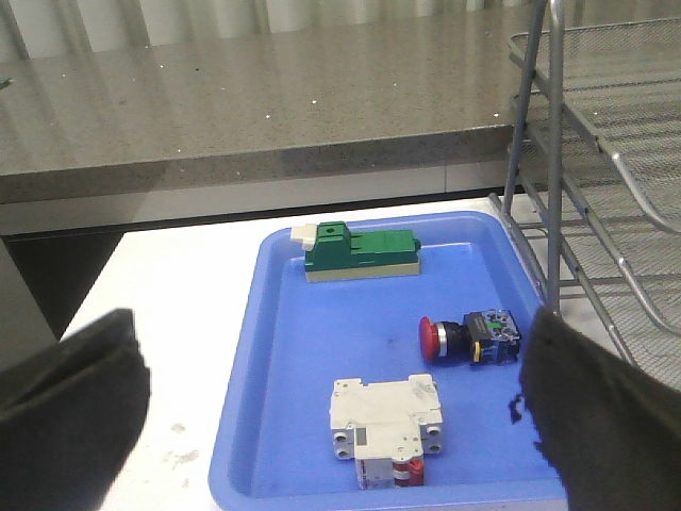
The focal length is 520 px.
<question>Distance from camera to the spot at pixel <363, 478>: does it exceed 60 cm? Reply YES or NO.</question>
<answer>NO.</answer>
